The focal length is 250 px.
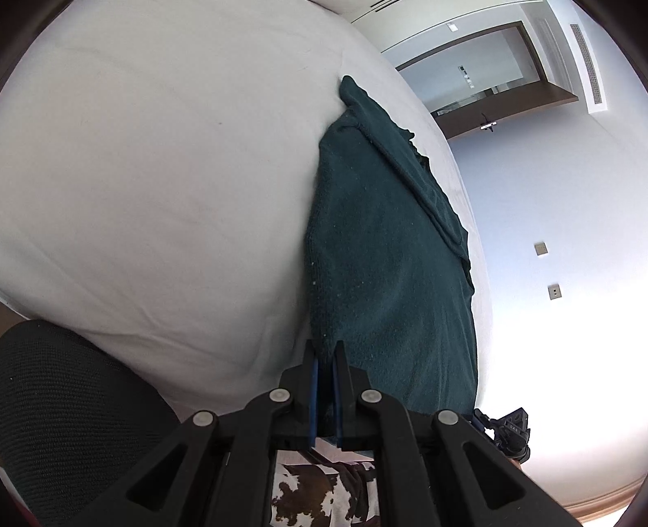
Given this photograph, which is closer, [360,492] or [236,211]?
[236,211]

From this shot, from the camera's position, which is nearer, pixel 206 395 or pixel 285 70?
pixel 206 395

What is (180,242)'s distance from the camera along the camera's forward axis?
0.367ft

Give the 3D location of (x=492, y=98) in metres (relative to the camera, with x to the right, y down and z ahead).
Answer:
(1.797, -1.817, 1.801)

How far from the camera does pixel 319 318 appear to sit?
0.134m

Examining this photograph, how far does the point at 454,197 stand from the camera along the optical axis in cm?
75.0

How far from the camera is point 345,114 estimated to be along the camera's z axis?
28.9cm

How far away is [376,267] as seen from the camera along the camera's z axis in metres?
0.241

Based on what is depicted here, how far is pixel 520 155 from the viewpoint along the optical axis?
155.6cm

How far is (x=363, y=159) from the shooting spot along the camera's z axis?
11.26 inches

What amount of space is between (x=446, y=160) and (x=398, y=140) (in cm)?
69.8

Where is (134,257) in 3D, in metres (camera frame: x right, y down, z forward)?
(-0.088, -0.005, 0.092)

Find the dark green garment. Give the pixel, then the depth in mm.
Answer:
(388, 260), 262 mm

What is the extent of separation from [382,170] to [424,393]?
28.7 cm

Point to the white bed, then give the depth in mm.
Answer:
(151, 195), 105 mm

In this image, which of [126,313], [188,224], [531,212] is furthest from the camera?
[531,212]

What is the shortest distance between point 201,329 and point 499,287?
1780 mm

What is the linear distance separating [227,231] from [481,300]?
0.722 m

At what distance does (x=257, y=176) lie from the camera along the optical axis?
0.163 m
